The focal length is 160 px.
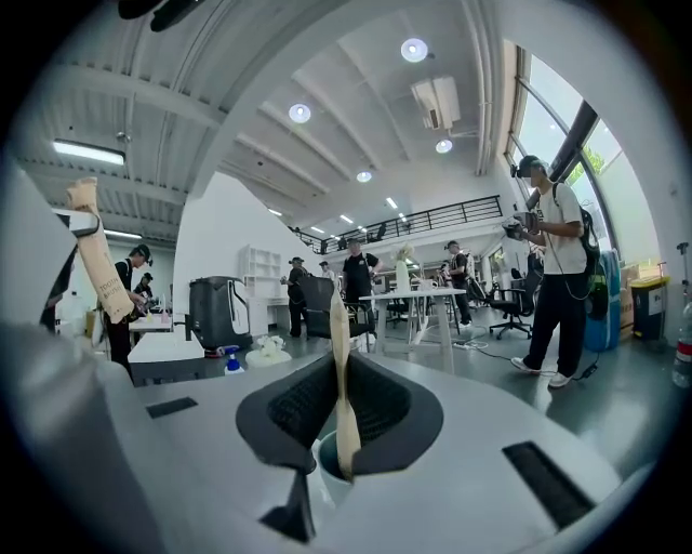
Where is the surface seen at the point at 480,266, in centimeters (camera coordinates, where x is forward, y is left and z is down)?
(632.7, -616.8, -34.1)

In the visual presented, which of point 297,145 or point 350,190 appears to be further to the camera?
point 350,190

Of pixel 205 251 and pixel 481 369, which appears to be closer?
pixel 481 369

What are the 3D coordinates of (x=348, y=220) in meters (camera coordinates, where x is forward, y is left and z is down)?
(8.269, -0.094, -2.805)

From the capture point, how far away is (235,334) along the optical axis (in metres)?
1.918

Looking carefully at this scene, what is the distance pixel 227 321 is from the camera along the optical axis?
1868 mm

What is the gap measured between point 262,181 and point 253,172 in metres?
0.516

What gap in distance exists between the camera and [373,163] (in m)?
6.010

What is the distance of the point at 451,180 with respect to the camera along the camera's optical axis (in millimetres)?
5117

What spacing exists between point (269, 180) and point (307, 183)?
1702mm

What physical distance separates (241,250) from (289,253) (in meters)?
1.443

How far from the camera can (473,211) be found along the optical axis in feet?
15.611

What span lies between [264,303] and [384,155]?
675.3 centimetres

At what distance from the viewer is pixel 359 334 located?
1446 mm

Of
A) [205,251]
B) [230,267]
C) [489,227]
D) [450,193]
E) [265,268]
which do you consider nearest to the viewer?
[205,251]

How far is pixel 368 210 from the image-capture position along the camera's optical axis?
24.705 ft

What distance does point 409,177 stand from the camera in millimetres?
5912

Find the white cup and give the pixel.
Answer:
[318,469]
